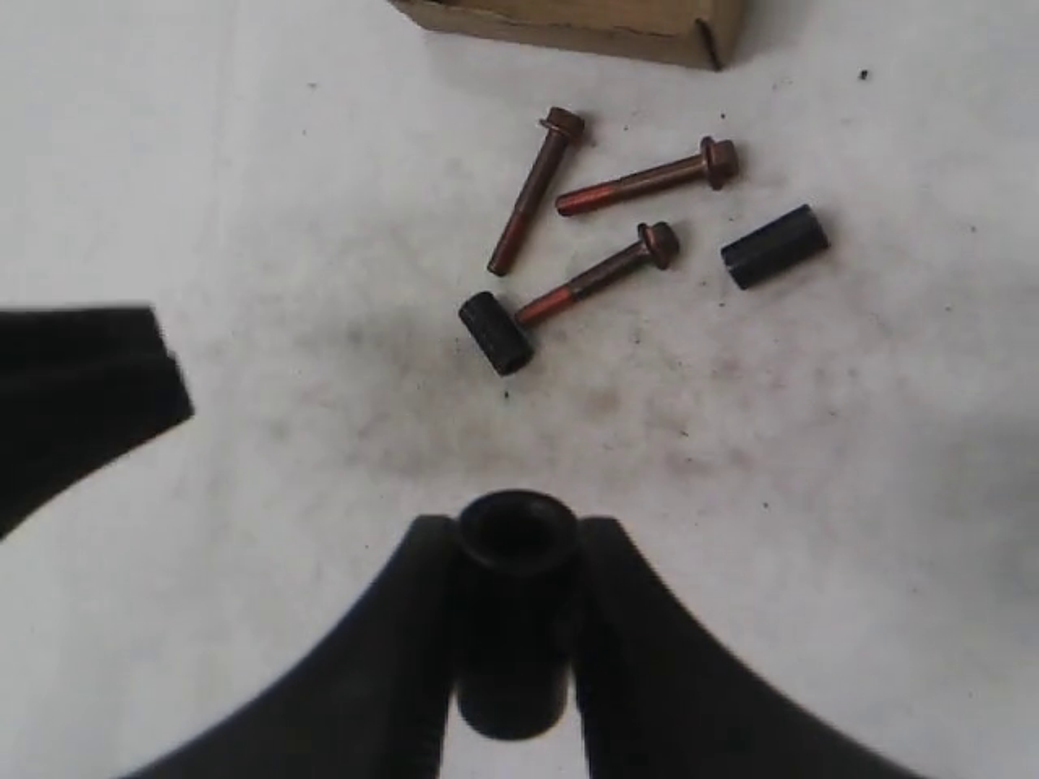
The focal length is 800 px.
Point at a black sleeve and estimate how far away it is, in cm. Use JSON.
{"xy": [517, 624], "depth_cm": 10.6}
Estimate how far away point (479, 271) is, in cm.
35.3
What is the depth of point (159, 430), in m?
0.22
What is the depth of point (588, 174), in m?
0.33
